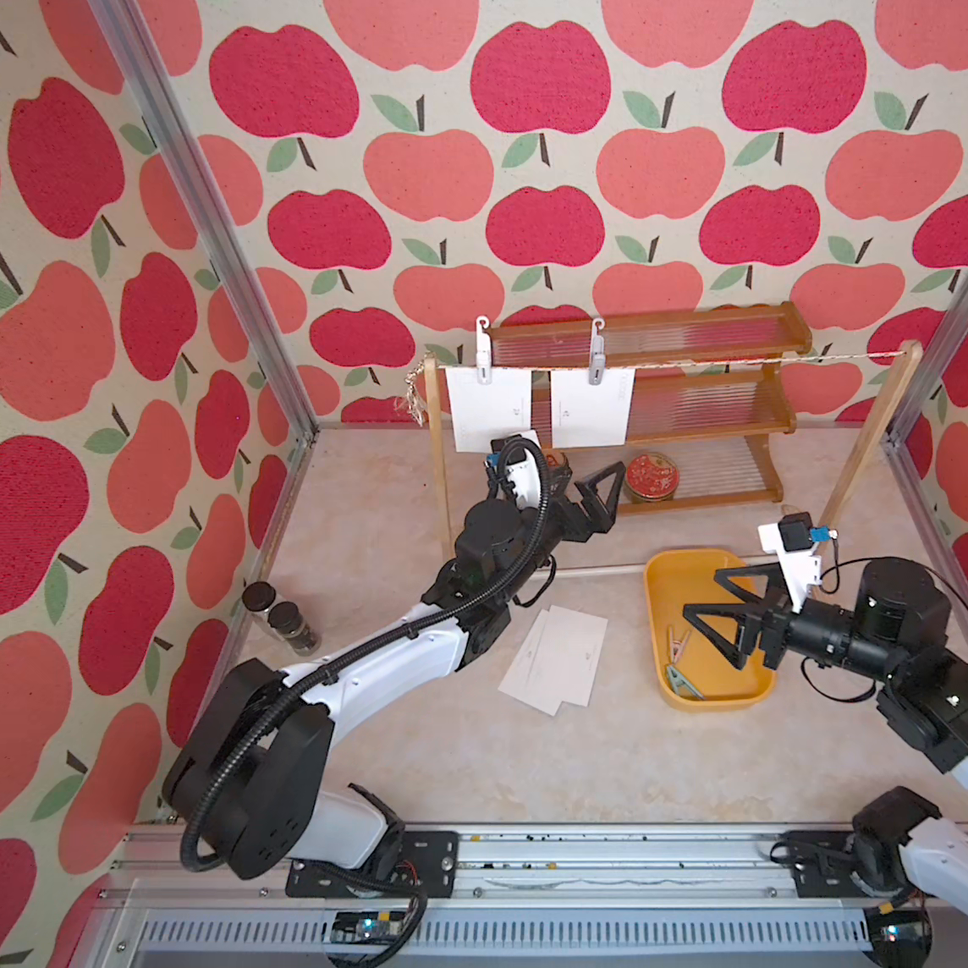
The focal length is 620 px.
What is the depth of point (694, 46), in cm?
80.0
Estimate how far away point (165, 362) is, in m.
0.848
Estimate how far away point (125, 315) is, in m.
0.753
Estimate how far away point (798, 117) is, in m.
0.859
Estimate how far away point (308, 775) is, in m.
0.439
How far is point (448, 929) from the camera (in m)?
0.719
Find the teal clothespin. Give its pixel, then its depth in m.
(676, 680), 0.887 m
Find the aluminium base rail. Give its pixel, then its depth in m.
(521, 886), 0.742 m
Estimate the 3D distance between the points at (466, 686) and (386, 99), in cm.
82.4
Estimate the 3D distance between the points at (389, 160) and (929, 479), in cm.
108.7
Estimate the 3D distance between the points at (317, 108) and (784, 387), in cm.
81.9
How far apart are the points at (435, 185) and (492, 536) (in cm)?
59.3
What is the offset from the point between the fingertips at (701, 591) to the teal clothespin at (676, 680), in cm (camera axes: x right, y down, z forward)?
0.7, 16.3, 20.2
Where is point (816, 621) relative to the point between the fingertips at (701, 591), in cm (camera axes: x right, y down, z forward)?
9.4, 1.4, -8.3
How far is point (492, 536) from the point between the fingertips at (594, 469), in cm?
21.7
